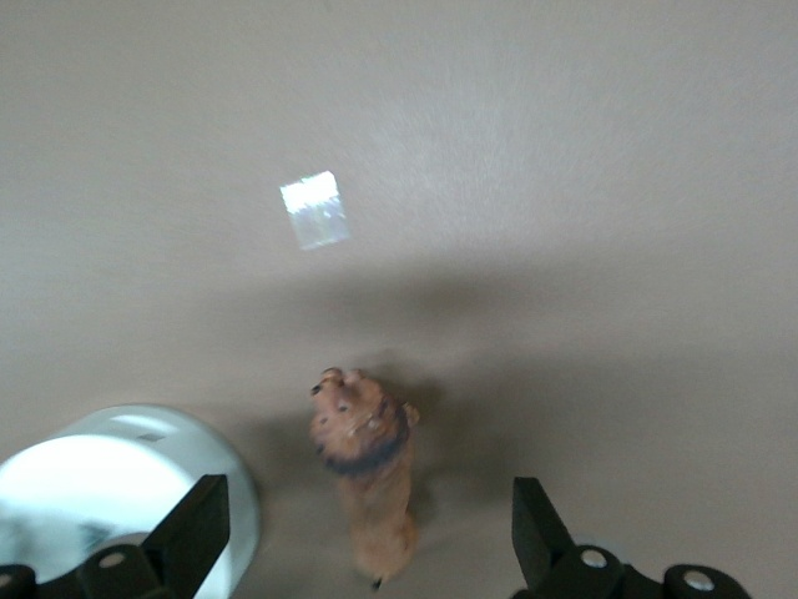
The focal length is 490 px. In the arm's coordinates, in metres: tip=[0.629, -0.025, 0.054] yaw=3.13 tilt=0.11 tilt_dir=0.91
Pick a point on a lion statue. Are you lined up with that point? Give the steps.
Lion statue: at (369, 481)
Spot straight below the gripper: (373, 483)
Error right in the image ≈ -0.001 m
Error up in the image ≈ 0.001 m
Image right, in the arm's axes = (cos(yaw), sin(yaw)) = (cos(3.13), sin(3.13)) = (-1.000, 0.012)
Image up, in the arm's axes = (-sin(yaw), cos(yaw)) = (-0.012, -1.000)
Move = error right × image right + error up × image up = -0.001 × (-1.000, 0.012) + 0.001 × (-0.012, -1.000) = (0.001, -0.001) m
New position = tip + move = (0.629, -0.025) + (0.001, -0.001) = (0.630, -0.026) m
Length of the move = √(0.001² + (-0.001)²) = 0.001 m
Lined up (within 0.02 m)? 0.001 < 0.02, so yes
